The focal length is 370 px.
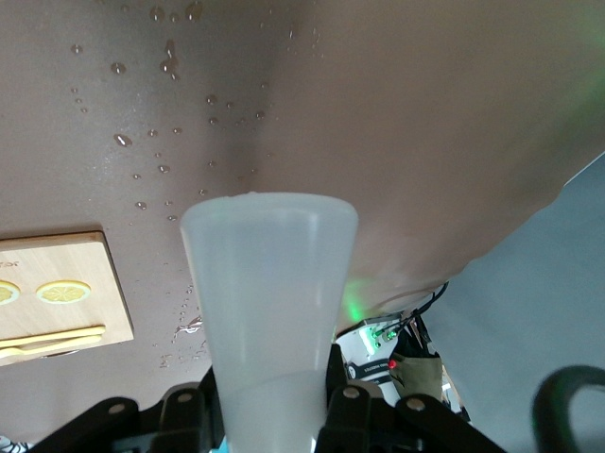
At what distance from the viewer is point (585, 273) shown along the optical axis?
4.129 ft

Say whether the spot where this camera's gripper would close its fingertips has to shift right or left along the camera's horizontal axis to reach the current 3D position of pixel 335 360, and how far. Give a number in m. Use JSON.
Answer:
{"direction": "right", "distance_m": 0.023}

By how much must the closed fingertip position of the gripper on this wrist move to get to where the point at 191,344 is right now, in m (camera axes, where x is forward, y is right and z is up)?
(0.683, -0.253, -0.213)

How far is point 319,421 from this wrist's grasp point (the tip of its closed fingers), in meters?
0.035

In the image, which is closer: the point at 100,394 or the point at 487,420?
the point at 100,394

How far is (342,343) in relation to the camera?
1.176 metres

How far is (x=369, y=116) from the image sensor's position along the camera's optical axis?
398 mm

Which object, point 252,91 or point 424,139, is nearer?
point 252,91

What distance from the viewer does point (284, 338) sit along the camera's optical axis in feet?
0.439

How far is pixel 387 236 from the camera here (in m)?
0.667

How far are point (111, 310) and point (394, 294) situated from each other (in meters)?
0.709

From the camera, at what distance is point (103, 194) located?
37.5cm

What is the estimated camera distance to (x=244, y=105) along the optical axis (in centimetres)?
33.6

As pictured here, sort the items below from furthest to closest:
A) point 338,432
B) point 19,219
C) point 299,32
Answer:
1. point 19,219
2. point 299,32
3. point 338,432

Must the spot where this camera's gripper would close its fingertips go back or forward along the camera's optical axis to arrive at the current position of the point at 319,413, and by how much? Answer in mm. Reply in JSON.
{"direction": "back", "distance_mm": 28}

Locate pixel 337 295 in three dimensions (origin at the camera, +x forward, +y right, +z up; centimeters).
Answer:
(14.5, 1.3, -2.7)

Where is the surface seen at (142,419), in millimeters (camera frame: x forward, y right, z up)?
(114, -51, -60)

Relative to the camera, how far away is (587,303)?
1.262 m

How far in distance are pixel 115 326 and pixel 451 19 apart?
2.056 feet

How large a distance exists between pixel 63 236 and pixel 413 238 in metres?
0.572

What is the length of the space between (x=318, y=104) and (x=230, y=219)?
26.2 cm

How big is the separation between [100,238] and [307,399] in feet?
1.204

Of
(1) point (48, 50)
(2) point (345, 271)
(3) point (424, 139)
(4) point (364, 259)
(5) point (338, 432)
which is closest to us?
(5) point (338, 432)

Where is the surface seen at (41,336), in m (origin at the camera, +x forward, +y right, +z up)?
(0.545, -0.397, -0.164)

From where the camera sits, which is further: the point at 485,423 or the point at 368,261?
the point at 485,423

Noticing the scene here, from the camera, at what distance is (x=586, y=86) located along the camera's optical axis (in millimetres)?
471

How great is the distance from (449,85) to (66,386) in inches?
38.28
